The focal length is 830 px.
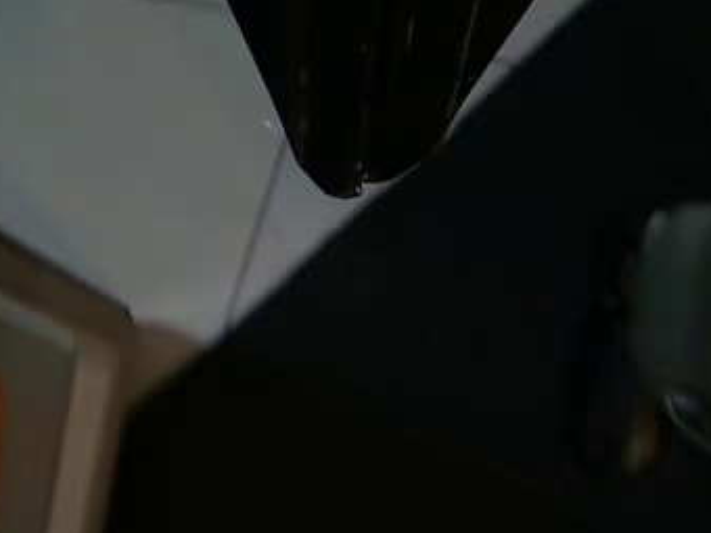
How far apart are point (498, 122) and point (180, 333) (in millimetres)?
308

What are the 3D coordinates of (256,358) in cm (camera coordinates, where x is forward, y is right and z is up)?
(62.3, -7.6, -7.0)

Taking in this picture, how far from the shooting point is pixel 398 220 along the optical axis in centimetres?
66.0

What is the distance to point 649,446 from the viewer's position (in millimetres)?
579

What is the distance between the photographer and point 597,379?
594 millimetres

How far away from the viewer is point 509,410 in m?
0.595

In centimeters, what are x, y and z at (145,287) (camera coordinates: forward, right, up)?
(63.8, -16.7, -1.6)

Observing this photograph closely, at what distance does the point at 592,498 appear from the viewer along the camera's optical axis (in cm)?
57.4

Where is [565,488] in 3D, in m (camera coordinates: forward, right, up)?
(0.577, 0.145, -0.154)

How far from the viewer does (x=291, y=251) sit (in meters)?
0.662

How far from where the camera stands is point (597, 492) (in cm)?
57.4

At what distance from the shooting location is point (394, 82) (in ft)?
0.274

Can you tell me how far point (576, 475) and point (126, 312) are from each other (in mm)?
343

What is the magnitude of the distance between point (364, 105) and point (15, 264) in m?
0.366

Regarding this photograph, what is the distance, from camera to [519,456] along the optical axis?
1.918 ft

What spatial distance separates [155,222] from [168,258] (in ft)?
0.110

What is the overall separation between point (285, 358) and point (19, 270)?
25.0 centimetres
